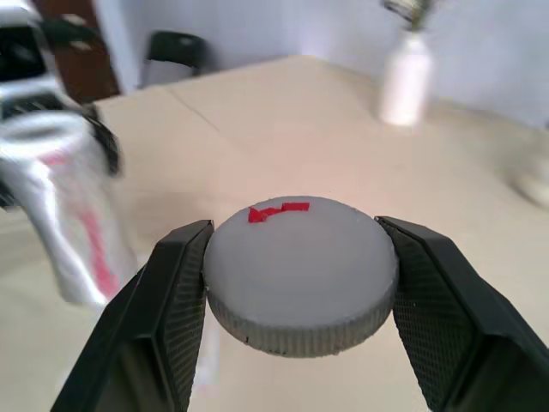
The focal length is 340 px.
[request] To find the vase in the image after spotting the grey ribbed lid, should I look right or left?
1) right 2) left
[reply] 1
[request] If a plate must go to the left of both the grey ribbed lid and the vase in the image, which one must it go beside, the grey ribbed lid or the vase?
1) the grey ribbed lid 2) the vase
[reply] 1
[request] A rangefinder aimed at the grey ribbed lid accidentally measured the vase instead. Is the resulting reading for the grey ribbed lid too low or too high?
1) too low 2) too high
[reply] 2
